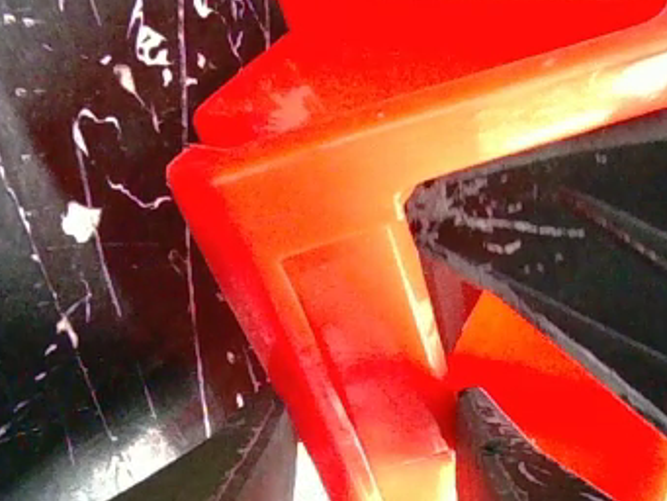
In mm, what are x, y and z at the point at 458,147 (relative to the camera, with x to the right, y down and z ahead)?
(16, -13, 98)

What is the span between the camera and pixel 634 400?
126mm

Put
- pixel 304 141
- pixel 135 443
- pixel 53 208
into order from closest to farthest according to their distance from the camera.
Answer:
pixel 304 141 → pixel 53 208 → pixel 135 443

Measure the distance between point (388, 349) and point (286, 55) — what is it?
0.174 ft

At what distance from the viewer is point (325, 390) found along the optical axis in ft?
0.40

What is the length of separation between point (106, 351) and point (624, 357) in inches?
3.47

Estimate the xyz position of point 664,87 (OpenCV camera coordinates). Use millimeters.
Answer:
(43, -21, 97)

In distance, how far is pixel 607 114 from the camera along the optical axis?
0.323 feet

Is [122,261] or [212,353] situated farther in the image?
[212,353]

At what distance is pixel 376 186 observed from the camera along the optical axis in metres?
0.10

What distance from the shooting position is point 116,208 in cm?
12.5

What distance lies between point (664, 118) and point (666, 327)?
1.58 inches

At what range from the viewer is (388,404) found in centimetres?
12.9

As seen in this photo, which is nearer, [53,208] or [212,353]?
[53,208]

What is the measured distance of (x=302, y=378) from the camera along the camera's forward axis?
0.393ft

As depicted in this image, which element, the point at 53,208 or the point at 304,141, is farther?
the point at 53,208

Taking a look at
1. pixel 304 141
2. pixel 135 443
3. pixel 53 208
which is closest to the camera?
pixel 304 141

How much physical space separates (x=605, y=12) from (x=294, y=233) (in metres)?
0.05

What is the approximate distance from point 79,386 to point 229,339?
3.5 centimetres

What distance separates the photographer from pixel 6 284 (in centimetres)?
11.2

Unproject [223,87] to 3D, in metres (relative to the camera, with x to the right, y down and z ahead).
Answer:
(-0.019, -0.029, 0.140)

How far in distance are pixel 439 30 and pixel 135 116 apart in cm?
5.0

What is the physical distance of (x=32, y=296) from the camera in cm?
11.5
